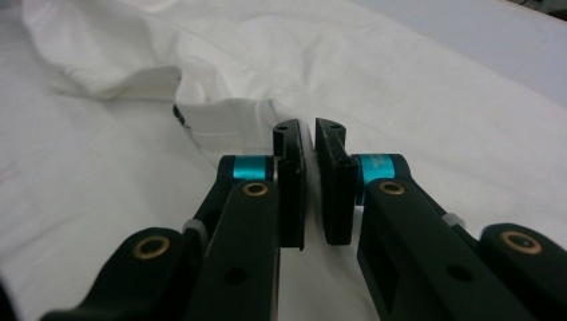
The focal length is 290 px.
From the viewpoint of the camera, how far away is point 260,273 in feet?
0.17

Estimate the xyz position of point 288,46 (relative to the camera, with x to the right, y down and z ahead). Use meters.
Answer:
(0.004, -0.101, 0.258)

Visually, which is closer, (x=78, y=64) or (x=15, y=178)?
(x=15, y=178)

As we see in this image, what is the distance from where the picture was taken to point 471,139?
7.65 inches

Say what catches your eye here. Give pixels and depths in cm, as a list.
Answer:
- garment (401, 80): 23.3 cm

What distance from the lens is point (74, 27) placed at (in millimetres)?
237

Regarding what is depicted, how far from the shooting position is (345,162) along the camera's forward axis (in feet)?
0.28

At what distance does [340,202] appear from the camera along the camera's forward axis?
0.09 metres

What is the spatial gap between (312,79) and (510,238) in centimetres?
18.7

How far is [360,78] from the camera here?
23.3 centimetres

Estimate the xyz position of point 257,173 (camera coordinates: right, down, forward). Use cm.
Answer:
(-0.8, 0.4, 9.1)

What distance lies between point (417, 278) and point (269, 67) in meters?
0.21

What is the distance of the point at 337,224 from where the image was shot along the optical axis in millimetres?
91

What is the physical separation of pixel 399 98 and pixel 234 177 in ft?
0.56

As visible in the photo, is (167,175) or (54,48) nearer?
(167,175)

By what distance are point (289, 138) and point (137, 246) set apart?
59mm

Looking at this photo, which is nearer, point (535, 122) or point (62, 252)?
point (62, 252)

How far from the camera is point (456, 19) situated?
12.40 inches
